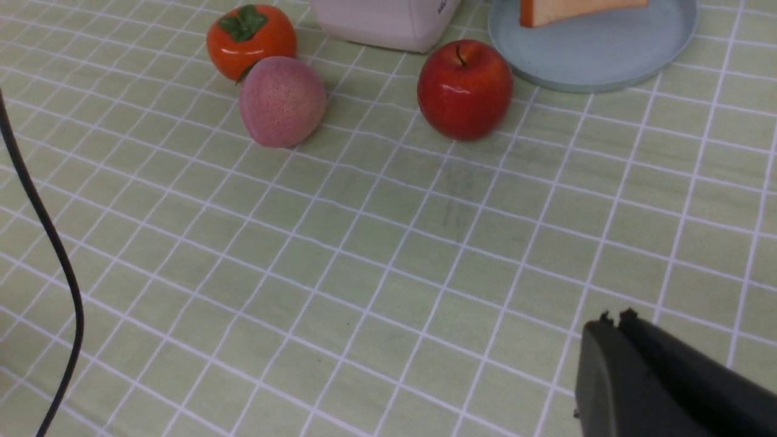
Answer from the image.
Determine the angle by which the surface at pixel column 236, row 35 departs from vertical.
approximately 83 degrees
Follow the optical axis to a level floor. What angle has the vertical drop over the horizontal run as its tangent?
approximately 55 degrees
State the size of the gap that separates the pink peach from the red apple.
approximately 9.3 centimetres
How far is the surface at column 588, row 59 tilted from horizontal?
approximately 0 degrees
